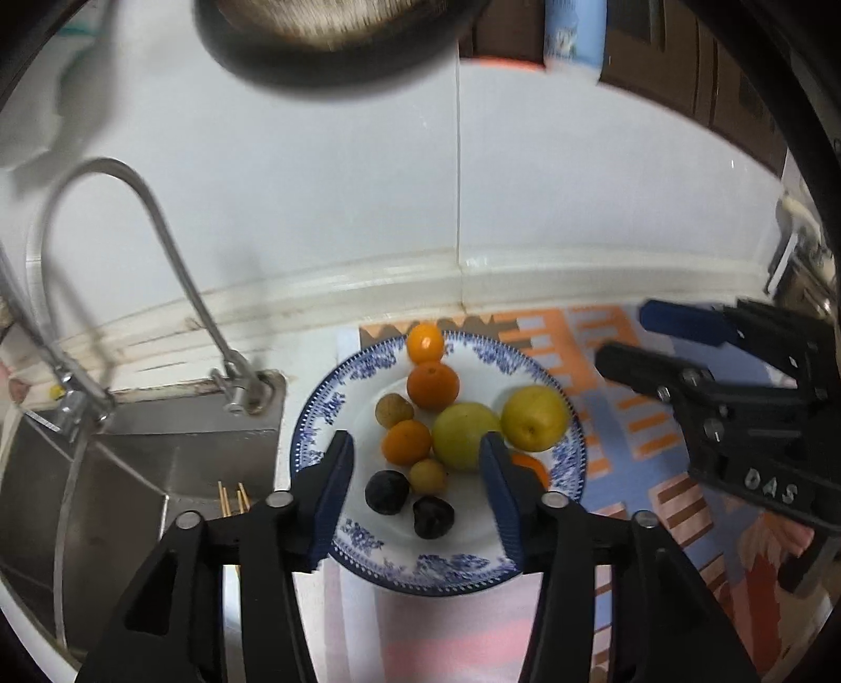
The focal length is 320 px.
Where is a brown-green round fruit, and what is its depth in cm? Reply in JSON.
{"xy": [392, 409], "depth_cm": 22.5}
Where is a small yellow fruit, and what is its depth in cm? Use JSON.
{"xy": [427, 475], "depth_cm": 19.1}
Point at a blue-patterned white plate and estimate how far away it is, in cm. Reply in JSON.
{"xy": [381, 548], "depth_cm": 17.1}
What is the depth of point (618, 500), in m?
0.18
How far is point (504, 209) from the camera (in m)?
0.28
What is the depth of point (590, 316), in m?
0.32
